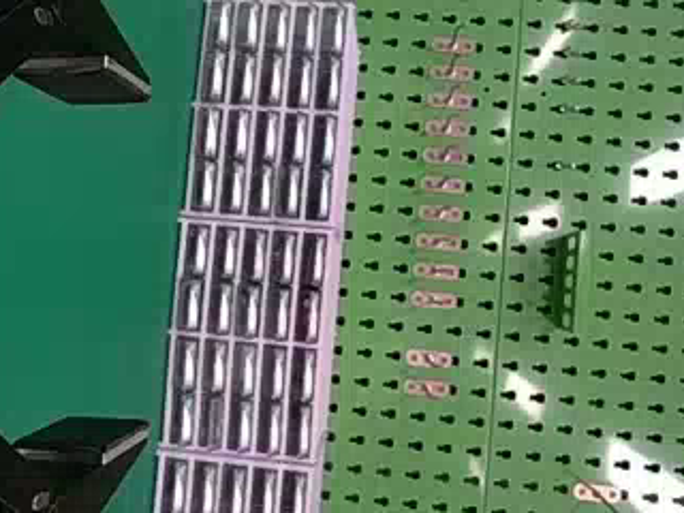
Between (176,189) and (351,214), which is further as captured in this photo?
(351,214)

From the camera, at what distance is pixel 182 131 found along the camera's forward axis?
66.1 centimetres

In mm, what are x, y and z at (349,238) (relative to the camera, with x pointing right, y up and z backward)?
(14, 32, -806)

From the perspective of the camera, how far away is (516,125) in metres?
0.78

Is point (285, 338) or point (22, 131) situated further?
point (285, 338)

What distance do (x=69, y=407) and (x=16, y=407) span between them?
6.8 centimetres

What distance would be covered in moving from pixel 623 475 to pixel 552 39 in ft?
2.46

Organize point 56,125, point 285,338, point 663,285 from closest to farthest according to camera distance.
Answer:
point 56,125 < point 285,338 < point 663,285

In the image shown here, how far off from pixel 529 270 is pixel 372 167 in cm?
31.9

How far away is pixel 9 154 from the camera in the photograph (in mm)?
396

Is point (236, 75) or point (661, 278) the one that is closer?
point (236, 75)

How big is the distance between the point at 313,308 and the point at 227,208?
7.47 inches

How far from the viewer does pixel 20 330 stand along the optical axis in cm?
41.6

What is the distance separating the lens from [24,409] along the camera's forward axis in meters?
0.42

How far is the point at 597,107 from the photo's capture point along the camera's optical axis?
2.532ft

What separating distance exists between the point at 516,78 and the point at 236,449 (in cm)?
75.1

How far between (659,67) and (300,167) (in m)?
0.65

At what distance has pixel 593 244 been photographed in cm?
75.9

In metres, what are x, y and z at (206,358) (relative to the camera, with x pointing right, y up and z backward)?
(-0.190, -0.143, -0.657)

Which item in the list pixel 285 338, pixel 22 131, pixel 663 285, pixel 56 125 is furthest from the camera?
pixel 663 285

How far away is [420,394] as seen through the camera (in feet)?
2.54

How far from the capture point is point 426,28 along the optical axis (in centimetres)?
81.0

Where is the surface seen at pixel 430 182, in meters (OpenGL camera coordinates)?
(0.154, 0.128, -0.793)
